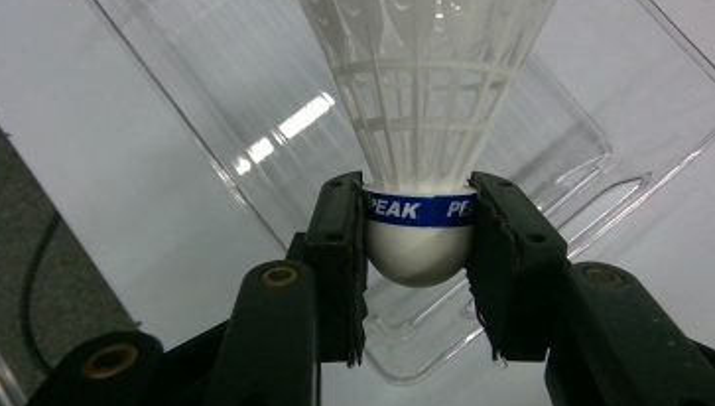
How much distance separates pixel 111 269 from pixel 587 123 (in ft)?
0.847

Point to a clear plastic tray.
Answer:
[649, 107]

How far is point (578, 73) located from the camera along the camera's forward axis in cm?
22.1

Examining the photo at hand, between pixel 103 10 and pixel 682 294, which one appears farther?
pixel 103 10

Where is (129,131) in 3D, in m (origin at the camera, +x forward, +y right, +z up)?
(0.231, -0.121, 0.038)

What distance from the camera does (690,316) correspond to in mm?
206

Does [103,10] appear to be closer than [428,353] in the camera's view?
No

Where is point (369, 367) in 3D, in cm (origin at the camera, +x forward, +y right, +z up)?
(21.1, 0.6, -8.1)

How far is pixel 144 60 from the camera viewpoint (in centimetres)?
23.5

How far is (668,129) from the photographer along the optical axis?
0.216 metres

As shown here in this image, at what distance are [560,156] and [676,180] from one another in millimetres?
62

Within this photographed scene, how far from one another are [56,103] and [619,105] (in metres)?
0.301

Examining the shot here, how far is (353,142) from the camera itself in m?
0.225

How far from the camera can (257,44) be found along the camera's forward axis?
233 millimetres

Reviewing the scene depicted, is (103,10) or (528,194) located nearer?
(528,194)

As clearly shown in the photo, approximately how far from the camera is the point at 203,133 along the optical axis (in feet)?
0.752

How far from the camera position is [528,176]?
8.53 inches

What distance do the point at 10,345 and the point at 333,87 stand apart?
1016 mm

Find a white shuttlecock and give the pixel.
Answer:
(422, 107)
